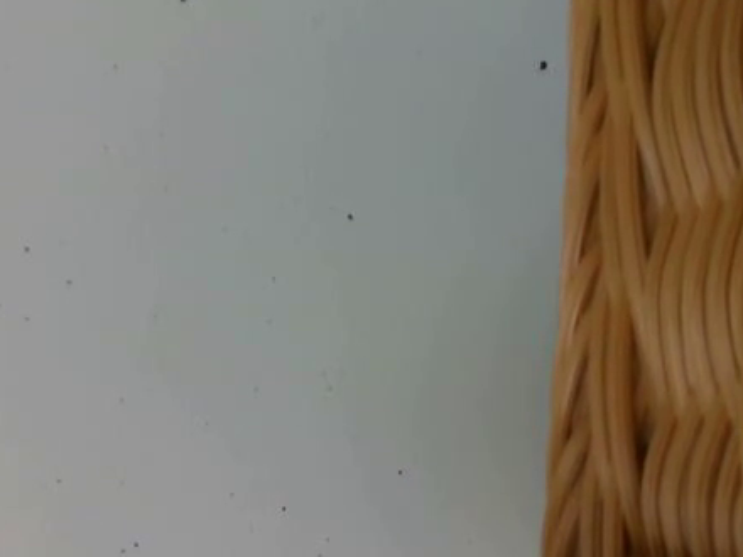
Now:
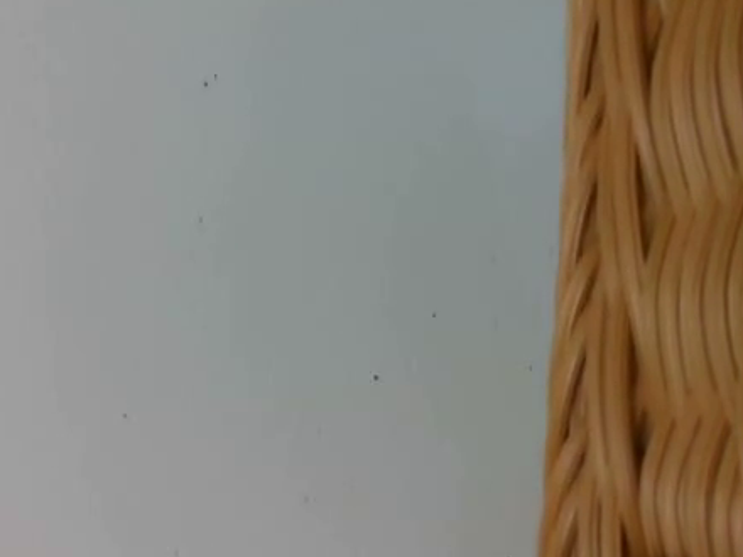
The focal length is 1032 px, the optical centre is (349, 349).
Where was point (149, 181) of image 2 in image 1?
out of view
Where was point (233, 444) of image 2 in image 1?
[7, 83]
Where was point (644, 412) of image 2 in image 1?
moved
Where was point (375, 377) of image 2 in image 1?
[182, 0]
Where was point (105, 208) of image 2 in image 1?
out of view
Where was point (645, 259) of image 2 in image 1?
moved
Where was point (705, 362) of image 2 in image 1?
moved
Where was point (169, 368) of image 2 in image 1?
out of view
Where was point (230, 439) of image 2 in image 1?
[2, 76]
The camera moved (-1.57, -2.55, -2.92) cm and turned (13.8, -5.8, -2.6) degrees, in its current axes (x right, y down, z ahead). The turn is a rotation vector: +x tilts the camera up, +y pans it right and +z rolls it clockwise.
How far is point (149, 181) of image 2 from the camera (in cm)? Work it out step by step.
Match in image 1: out of view, so can't triangulate
Estimated depth: about 23.9 cm
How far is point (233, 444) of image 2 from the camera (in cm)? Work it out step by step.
Match in image 1: (7, 83)
Lens distortion: small
Without the rotation = (7, 83) rotated by (-13.8, 5.8, 2.6) degrees = (135, 329)
Disparity in y = 329 - 444 = -115 px
Pixels from centre = 329 - 349 = -20 px
Depth = (focal length * move down - pixels from centre * move ahead) / disparity = (1032 * (-2.55) - (-20) * (-2.92)) / (-115) = (-2631.6 - 58.4) / (-115) = -2690 / (-115) = 23.4 cm
